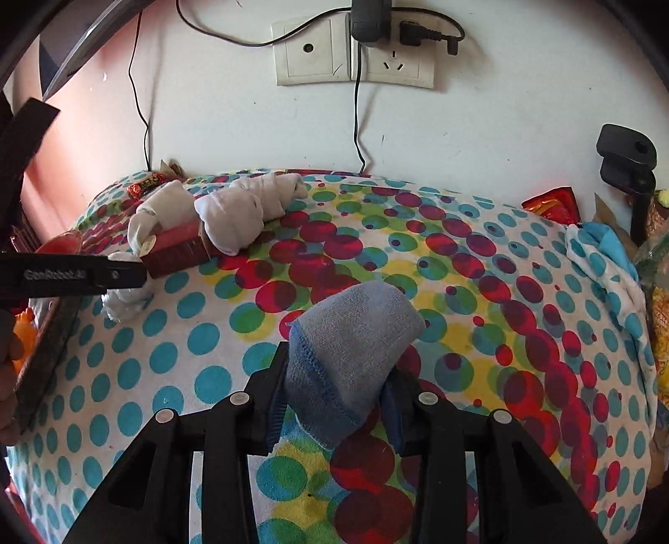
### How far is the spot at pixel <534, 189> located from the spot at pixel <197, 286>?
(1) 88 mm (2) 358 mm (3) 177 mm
2

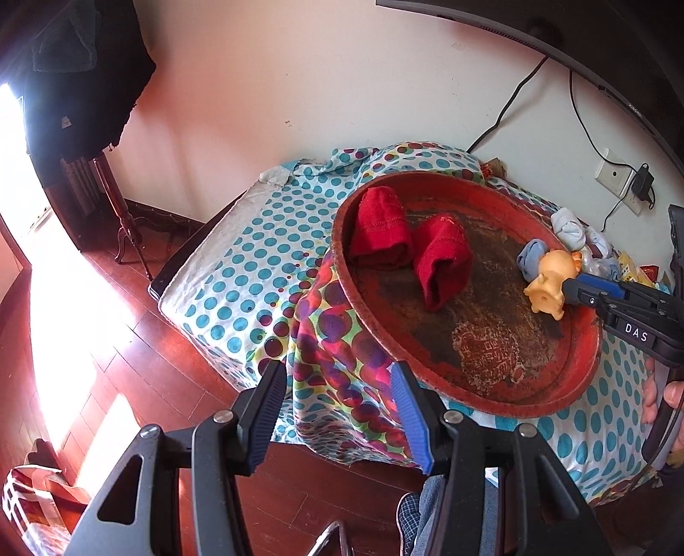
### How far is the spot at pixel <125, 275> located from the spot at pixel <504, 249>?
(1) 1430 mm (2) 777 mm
1

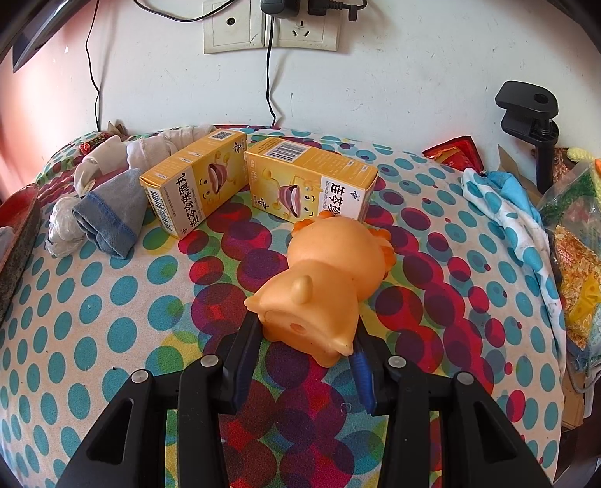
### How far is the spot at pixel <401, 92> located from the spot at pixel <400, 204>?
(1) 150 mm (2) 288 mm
1

